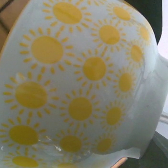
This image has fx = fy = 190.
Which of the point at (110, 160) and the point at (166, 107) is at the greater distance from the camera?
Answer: the point at (166, 107)
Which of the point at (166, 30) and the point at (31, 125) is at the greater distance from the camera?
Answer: the point at (166, 30)
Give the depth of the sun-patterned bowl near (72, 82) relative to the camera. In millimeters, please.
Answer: ~64 millimetres
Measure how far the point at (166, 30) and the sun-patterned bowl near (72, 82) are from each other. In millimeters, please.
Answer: ~361 millimetres
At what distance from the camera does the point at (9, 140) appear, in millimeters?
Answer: ~68 millimetres
